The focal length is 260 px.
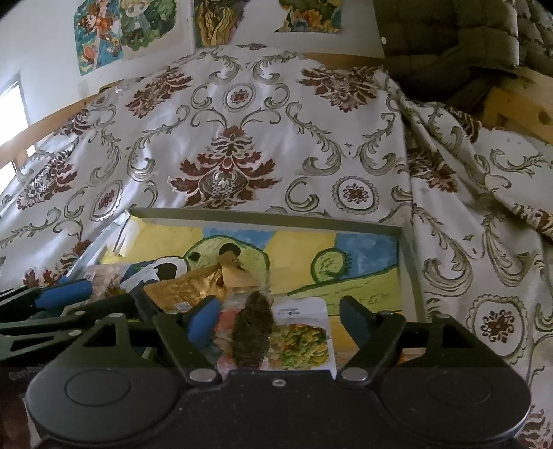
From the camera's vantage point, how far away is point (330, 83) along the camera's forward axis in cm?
44.3

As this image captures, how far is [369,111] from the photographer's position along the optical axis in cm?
42.9

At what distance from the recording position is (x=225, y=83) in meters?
0.450

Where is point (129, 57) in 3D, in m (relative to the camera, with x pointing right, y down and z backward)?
(-0.592, -0.709, -0.696)

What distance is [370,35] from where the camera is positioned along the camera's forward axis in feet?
2.261

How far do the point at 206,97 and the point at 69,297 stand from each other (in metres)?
0.430

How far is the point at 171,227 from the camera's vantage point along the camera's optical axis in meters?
0.308

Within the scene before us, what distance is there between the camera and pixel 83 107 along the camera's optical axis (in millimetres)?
590

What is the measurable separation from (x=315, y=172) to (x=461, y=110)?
0.401 metres

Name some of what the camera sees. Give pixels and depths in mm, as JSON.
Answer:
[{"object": "patterned bedspread", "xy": [241, 131], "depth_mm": 417}, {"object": "grey tray", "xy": [262, 218], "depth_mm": 286}]

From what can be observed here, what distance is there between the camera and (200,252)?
0.924ft

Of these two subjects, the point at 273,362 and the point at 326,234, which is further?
the point at 326,234

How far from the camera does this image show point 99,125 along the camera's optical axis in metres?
0.428

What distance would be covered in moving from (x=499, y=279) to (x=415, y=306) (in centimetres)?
10.9

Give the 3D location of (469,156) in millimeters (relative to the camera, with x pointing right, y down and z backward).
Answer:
(290, -125, -302)

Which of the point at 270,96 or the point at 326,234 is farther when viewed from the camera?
the point at 270,96

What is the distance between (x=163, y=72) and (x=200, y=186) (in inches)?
14.92

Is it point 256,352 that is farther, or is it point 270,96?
point 270,96
